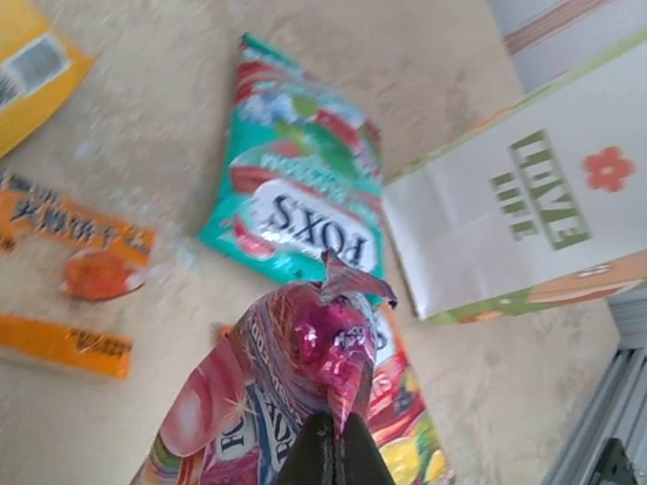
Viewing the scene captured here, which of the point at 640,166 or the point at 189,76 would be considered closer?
the point at 640,166

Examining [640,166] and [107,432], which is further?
[640,166]

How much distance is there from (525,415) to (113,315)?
15.64 inches

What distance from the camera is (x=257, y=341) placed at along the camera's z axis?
0.404 feet

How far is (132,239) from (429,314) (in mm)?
235

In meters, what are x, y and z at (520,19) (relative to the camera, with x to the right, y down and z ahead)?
(0.274, -0.310, 0.744)

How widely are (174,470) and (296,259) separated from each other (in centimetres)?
18.8

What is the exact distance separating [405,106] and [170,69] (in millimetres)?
239

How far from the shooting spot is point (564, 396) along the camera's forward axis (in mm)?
552

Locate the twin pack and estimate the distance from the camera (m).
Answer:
[10,273], 0.212 m

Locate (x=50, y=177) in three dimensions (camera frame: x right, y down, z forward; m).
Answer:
(-0.129, -0.031, 0.252)

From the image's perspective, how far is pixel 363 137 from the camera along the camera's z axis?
1.244 ft

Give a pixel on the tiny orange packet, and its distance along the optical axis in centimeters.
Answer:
(103,276), 24.1 centimeters

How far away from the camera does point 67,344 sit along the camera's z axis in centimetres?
22.3

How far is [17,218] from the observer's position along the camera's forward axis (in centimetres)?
21.7

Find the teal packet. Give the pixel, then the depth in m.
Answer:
(298, 196), 0.310 m

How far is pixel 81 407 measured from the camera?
233mm

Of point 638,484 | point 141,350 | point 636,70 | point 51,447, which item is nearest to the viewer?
point 51,447

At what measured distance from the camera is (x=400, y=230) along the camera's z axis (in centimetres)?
41.4

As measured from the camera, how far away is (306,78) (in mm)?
361
